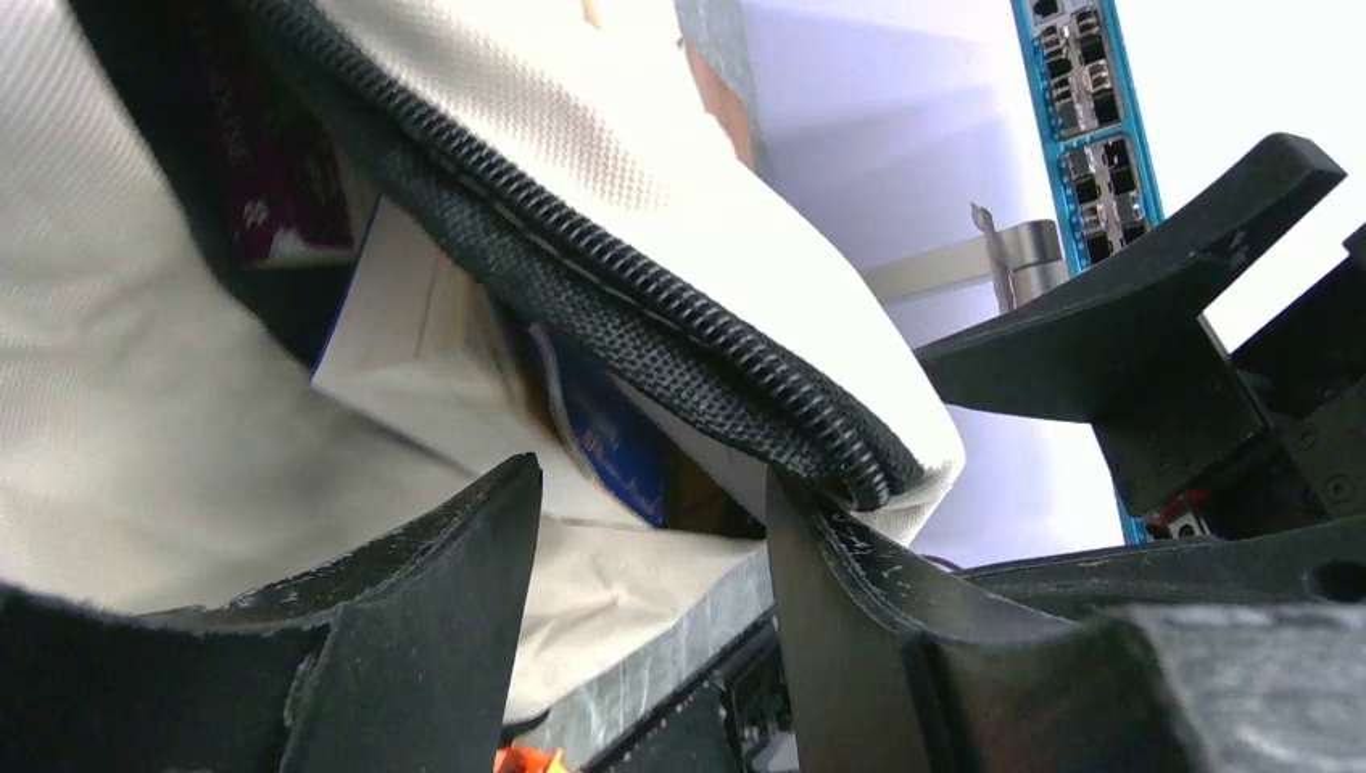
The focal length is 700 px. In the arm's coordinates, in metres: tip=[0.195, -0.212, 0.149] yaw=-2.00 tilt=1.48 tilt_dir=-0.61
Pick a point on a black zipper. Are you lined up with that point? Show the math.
Black zipper: at (529, 205)
Going straight down, the gripper lands at: (273, 538)
Offset right in the picture ≈ -0.065 m (measured parallel to the ground, though from here the point appears right of the landing spot)
Offset up in the picture ≈ 0.017 m
Picture right, in the arm's axes = (cos(yaw), sin(yaw)) = (cos(-2.00), sin(-2.00)) = (-0.416, -0.909)
Picture up, in the arm's axes = (-sin(yaw), cos(yaw)) = (0.909, -0.416)
Move = offset right × picture right + offset up × picture up = -0.065 × (-0.416, -0.909) + 0.017 × (0.909, -0.416) = (0.042, 0.052) m
Target = tip + move = (0.195, -0.212) + (0.042, 0.052) = (0.237, -0.160) m
Distance to move = √(0.042² + 0.052²) = 0.067 m
Lined up (within 0.02 m)? 0.067 ≥ 0.02, so no
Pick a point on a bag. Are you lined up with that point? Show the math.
Bag: at (197, 479)
Going straight down, the gripper lands at: (273, 538)
Offset right in the picture ≈ -0.024 m
Offset up in the picture ≈ 0.011 m
Picture right, in the arm's axes = (cos(yaw), sin(yaw)) = (cos(-2.00), sin(-2.00)) = (-0.416, -0.909)
Picture up, in the arm's axes = (-sin(yaw), cos(yaw)) = (0.909, -0.416)
Move = offset right × picture right + offset up × picture up = -0.024 × (-0.416, -0.909) + 0.011 × (0.909, -0.416) = (0.020, 0.017) m
Target = tip + move = (0.195, -0.212) + (0.020, 0.017) = (0.215, -0.195) m
Distance to move = √(0.020² + 0.017²) = 0.026 m
Lined up (within 0.02 m)? 0.026 ≥ 0.02, so no
